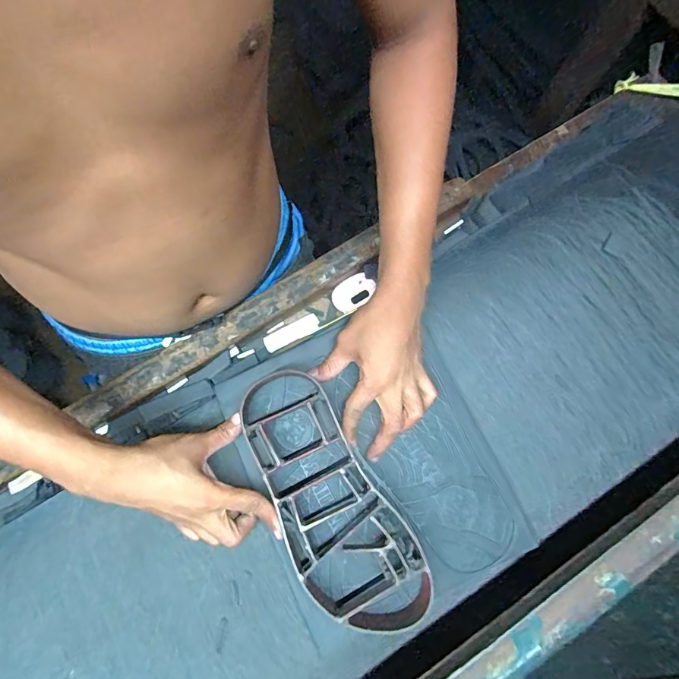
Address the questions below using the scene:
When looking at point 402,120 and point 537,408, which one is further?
point 537,408

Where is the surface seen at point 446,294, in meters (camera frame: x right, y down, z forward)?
(0.123, -0.052, 0.487)

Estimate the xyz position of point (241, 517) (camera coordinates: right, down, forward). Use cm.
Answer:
(-9.6, 17.5, 41.5)

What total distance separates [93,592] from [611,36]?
1.362m

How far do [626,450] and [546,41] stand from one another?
3.893 feet

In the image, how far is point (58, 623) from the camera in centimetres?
40.7

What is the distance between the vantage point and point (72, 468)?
1.125 ft

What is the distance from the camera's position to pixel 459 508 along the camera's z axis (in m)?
0.428

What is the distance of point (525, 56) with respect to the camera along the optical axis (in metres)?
1.198

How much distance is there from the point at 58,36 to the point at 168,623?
1.548 ft

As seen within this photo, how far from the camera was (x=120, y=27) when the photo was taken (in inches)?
7.36

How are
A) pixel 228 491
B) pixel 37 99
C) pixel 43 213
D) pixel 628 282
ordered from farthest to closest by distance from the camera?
pixel 628 282, pixel 228 491, pixel 43 213, pixel 37 99

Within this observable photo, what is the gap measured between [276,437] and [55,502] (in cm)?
23.3

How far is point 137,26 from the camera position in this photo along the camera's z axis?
18.9 centimetres

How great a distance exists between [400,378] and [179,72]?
304 mm

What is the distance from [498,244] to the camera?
507 millimetres

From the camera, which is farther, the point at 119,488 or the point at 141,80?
the point at 119,488

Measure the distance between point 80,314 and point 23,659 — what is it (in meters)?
0.332

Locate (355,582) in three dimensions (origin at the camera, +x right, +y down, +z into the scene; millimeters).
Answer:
(15, 240, 417)

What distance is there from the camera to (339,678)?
1.317ft

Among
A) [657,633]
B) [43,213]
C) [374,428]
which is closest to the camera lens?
[43,213]

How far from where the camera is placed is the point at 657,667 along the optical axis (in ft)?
0.870

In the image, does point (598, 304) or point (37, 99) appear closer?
point (37, 99)
